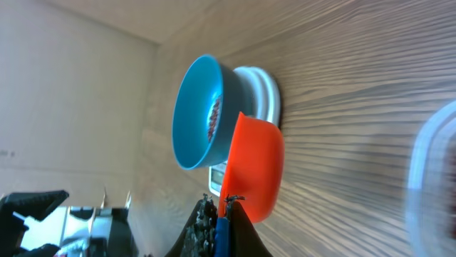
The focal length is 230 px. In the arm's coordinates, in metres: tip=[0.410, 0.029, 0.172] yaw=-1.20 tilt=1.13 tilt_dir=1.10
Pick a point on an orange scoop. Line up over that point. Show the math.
Orange scoop: at (254, 170)
Going straight down, the gripper lands at: (400, 207)
Error right in the picture ≈ -0.007 m
Error up in the picture ≈ 0.019 m
Picture right, in the arm's axes = (cos(yaw), sin(yaw)) = (cos(-1.20), sin(-1.20)) = (0.362, -0.932)
Picture up, in the arm's axes = (-sin(yaw), cos(yaw)) = (0.932, 0.362)
Move = error right × picture right + error up × picture up = -0.007 × (0.362, -0.932) + 0.019 × (0.932, 0.362) = (0.015, 0.013) m
Target = tip + move = (0.410, 0.029) + (0.015, 0.013) = (0.425, 0.042) m
Distance to move = √(0.015² + 0.013²) = 0.01985 m
Lined up before the move (within 0.02 m)? 0.01985 < 0.02, so yes
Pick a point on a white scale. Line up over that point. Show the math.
White scale: at (257, 81)
Going straight down, the gripper lands at: (400, 207)
Error right in the picture ≈ -0.130 m
Error up in the picture ≈ 0.167 m
Picture right, in the arm's axes = (cos(yaw), sin(yaw)) = (cos(-1.20), sin(-1.20)) = (0.362, -0.932)
Picture up, in the arm's axes = (-sin(yaw), cos(yaw)) = (0.932, 0.362)
Move = error right × picture right + error up × picture up = -0.130 × (0.362, -0.932) + 0.167 × (0.932, 0.362) = (0.109, 0.182) m
Target = tip + move = (0.410, 0.029) + (0.109, 0.182) = (0.519, 0.211) m
Distance to move = √(0.109² + 0.182²) = 0.212 m
Lined up before the move (within 0.02 m)? 0.212 ≥ 0.02, so no
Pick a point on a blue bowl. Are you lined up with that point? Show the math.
Blue bowl: at (211, 82)
Going straight down, the gripper lands at: (400, 207)
Error right in the picture ≈ -0.220 m
Error up in the picture ≈ 0.197 m
Picture right, in the arm's axes = (cos(yaw), sin(yaw)) = (cos(-1.20), sin(-1.20)) = (0.362, -0.932)
Picture up, in the arm's axes = (-sin(yaw), cos(yaw)) = (0.932, 0.362)
Move = error right × picture right + error up × picture up = -0.220 × (0.362, -0.932) + 0.197 × (0.932, 0.362) = (0.104, 0.276) m
Target = tip + move = (0.410, 0.029) + (0.104, 0.276) = (0.514, 0.305) m
Distance to move = √(0.104² + 0.276²) = 0.295 m
Lined up (within 0.02 m)? 0.295 ≥ 0.02, so no
